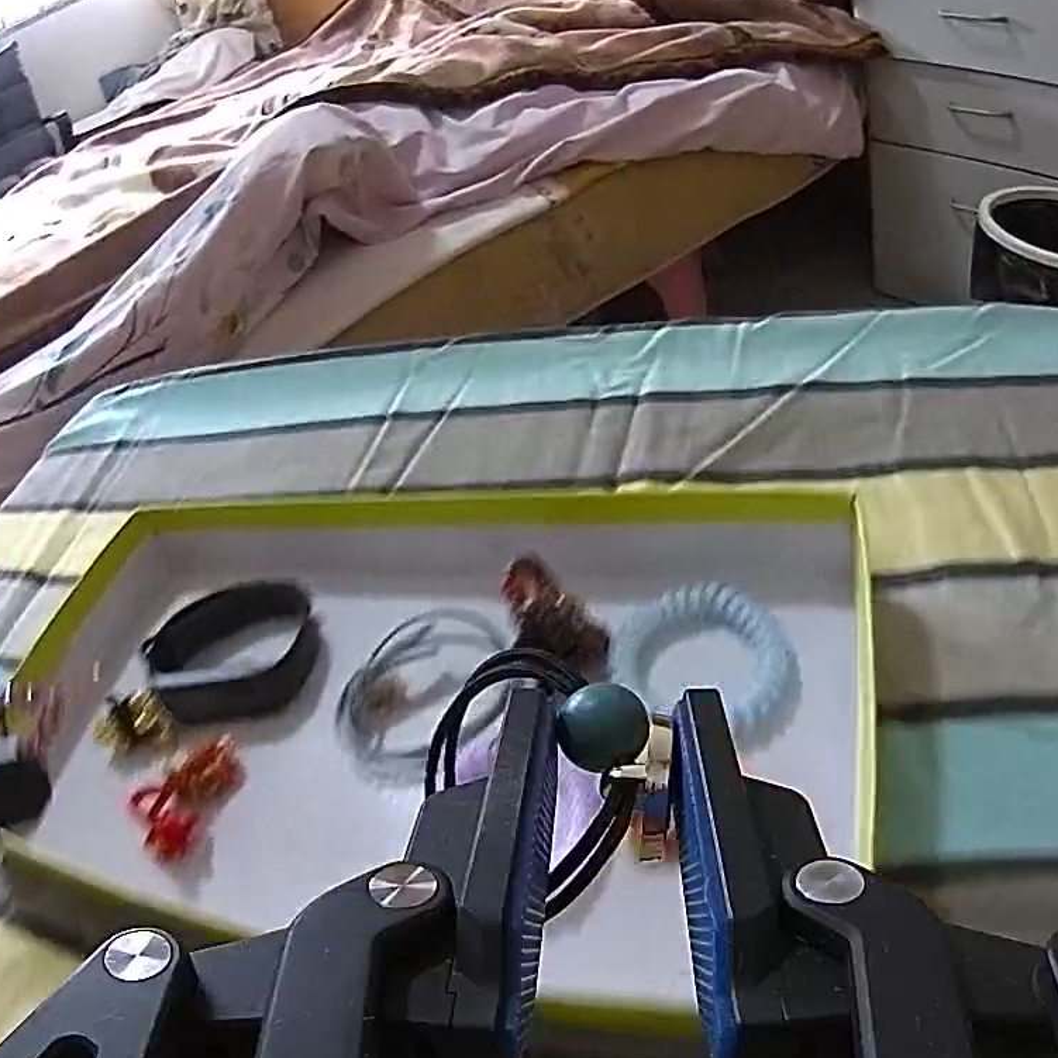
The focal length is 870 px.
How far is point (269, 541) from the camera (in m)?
0.309
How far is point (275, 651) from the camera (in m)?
0.284
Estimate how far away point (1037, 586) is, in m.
0.245
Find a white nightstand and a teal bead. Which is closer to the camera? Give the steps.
White nightstand: at (1022, 72), depth ≈ 94.1 cm
Teal bead: at (599, 727), depth ≈ 11.7 cm
Comparison: 11.7 < 94.1
Closer: teal bead
